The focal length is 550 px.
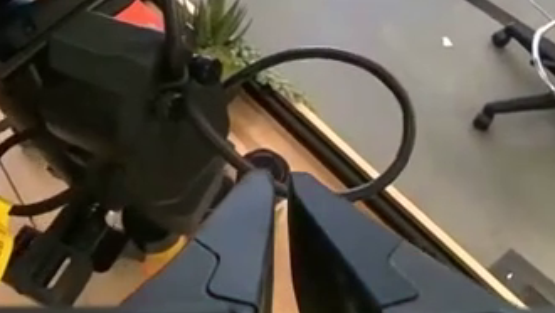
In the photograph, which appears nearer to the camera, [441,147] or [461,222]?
[461,222]

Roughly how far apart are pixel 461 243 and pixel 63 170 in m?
1.356

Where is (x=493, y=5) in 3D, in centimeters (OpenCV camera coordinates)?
(80.1, -56.3, 205.2)

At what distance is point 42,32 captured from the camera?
0.733 ft

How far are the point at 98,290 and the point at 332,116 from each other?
126.1 centimetres

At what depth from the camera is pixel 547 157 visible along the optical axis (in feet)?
5.541

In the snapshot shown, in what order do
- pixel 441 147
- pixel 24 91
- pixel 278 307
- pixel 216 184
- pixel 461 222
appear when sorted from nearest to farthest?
pixel 24 91
pixel 216 184
pixel 278 307
pixel 461 222
pixel 441 147

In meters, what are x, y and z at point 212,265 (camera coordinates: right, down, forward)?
(-0.008, 0.013, 0.069)

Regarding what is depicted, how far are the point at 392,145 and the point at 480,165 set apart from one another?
253mm

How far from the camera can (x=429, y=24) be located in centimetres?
195.8

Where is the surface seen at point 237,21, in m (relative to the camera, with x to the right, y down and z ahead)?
(-0.047, -0.159, 0.629)

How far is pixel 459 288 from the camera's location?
0.215 ft

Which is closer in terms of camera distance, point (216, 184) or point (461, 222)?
point (216, 184)

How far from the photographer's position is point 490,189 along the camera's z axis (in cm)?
160.2

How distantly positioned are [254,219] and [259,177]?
18 millimetres

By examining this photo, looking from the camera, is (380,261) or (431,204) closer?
(380,261)

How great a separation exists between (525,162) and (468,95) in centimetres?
27.1

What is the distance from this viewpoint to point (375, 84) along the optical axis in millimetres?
1772

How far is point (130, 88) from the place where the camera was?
21.3 cm

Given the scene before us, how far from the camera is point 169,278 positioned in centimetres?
6.5

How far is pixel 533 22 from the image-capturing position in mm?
2019

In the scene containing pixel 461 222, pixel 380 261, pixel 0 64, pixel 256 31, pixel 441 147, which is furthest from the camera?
pixel 256 31

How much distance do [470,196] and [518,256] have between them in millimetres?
659
